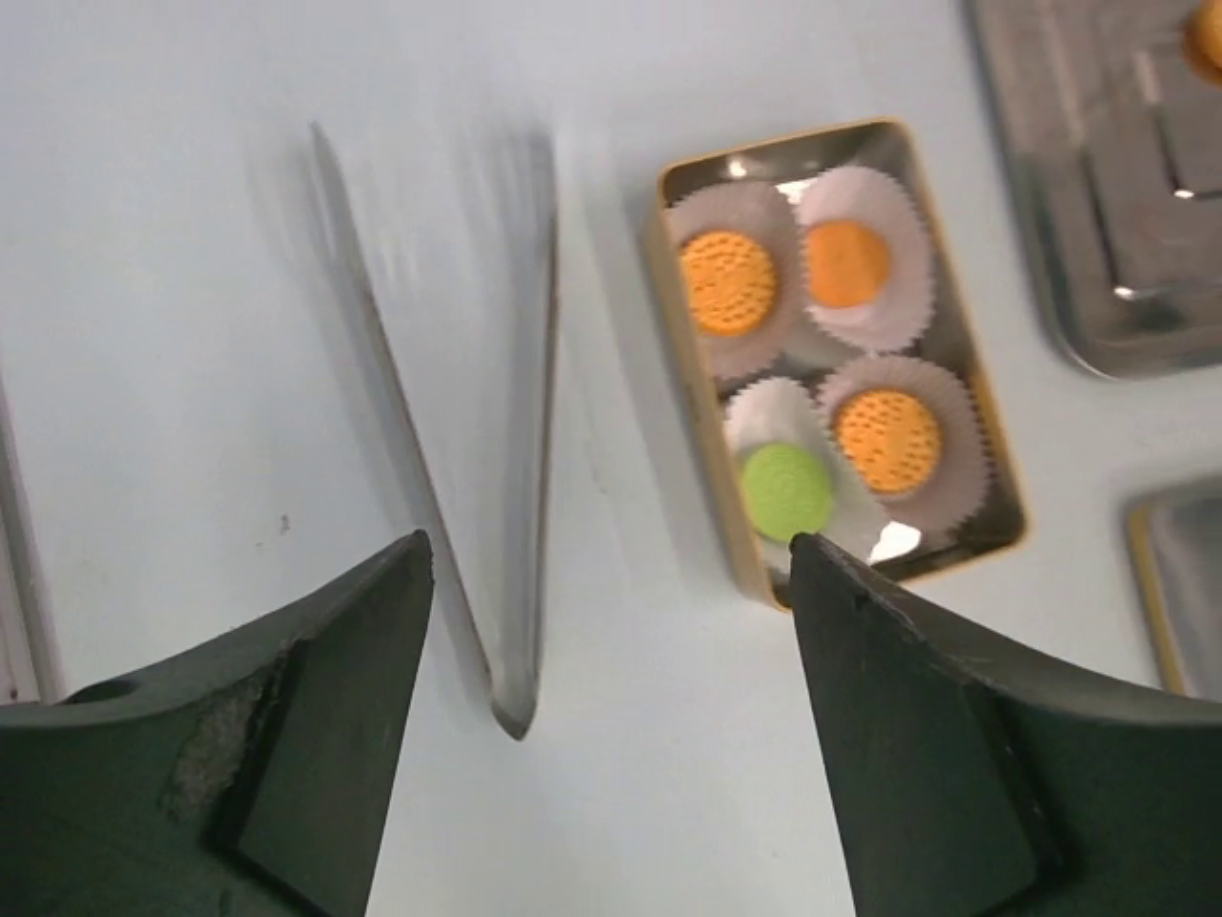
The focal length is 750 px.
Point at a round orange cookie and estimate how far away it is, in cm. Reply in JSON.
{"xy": [728, 268], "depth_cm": 33.8}
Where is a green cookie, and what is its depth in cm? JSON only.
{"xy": [787, 486], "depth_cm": 33.0}
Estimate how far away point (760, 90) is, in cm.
36.4
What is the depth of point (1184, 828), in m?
0.051
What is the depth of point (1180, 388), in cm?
36.5
